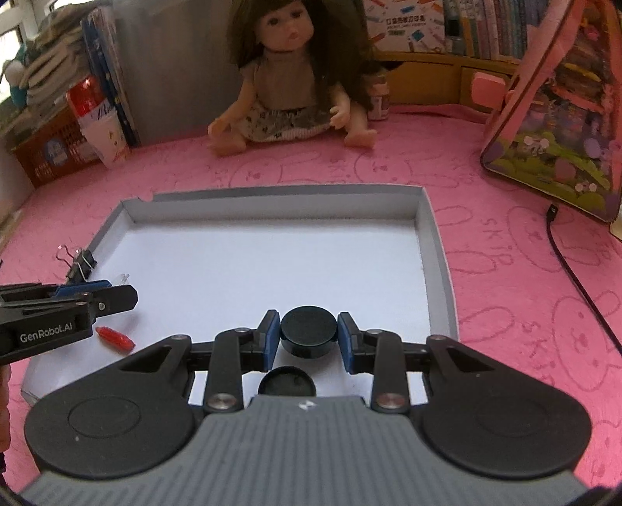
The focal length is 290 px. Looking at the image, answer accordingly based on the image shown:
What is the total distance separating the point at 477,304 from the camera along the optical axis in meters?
0.17

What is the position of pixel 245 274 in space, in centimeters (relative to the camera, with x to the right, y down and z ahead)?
(-4.7, 2.0, 21.9)

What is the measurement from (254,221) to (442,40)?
37.3cm

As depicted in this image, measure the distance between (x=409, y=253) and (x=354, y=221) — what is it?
5.5cm

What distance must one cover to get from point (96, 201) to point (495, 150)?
0.53 meters

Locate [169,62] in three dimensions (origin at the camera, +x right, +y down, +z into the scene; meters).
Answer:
(-0.227, -0.306, 0.368)

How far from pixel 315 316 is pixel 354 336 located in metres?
0.05

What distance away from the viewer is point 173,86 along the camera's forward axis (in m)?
0.40

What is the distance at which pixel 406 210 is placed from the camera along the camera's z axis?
0.23 meters

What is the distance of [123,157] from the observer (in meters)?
0.43

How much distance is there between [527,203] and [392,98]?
252 mm

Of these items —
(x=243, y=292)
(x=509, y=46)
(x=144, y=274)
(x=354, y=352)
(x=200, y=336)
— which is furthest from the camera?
(x=509, y=46)

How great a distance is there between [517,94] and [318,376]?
303 millimetres

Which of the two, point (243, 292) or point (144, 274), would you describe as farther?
point (144, 274)

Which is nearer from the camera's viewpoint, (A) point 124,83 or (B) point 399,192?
(B) point 399,192

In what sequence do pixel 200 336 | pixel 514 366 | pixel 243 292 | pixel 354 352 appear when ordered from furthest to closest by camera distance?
pixel 243 292
pixel 200 336
pixel 514 366
pixel 354 352

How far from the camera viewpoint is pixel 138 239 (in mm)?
265

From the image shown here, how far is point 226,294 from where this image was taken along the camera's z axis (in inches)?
8.22

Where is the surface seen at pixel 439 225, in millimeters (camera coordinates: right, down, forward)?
(112, -19, 228)

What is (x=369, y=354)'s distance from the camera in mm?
96

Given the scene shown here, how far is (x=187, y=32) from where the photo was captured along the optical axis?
0.34 m

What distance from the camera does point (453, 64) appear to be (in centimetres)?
32.4

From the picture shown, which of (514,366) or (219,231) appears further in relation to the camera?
(219,231)
